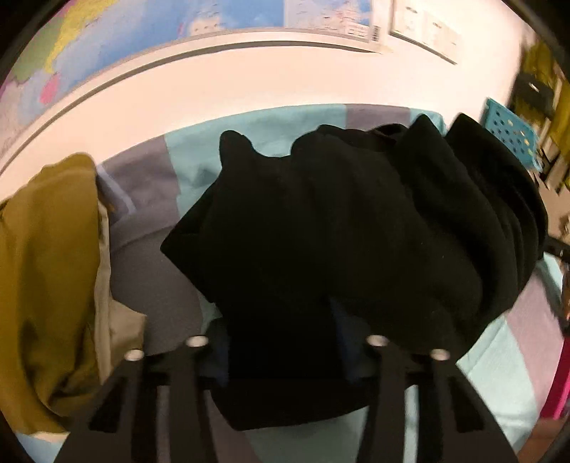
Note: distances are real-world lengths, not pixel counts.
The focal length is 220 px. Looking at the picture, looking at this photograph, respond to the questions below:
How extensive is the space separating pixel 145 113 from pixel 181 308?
217mm

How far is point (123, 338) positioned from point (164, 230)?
0.110 metres

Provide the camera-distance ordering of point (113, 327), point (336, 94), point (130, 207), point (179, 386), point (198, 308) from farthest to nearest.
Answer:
point (336, 94) > point (130, 207) > point (198, 308) > point (113, 327) > point (179, 386)

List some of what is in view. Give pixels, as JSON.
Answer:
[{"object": "large black garment", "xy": [338, 249]}, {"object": "mustard-yellow garment", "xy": [46, 285]}]

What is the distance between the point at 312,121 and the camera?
0.275 meters

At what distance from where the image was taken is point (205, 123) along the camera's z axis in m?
0.226

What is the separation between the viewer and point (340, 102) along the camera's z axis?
0.920ft

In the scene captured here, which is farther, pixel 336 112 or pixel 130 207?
pixel 336 112

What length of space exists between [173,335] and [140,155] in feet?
0.685

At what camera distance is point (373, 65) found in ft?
0.797

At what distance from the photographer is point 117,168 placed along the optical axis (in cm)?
20.0

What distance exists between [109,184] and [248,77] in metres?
0.216

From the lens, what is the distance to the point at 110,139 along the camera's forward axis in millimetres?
178

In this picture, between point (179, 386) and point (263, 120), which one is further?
point (263, 120)

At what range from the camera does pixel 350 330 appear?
0.299ft

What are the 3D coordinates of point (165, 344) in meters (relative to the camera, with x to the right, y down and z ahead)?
(-0.085, 0.072, 0.130)

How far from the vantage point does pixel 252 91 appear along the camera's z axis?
0.733ft

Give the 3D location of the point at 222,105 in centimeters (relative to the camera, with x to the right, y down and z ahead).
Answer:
(-7.5, -16.9, 22.3)
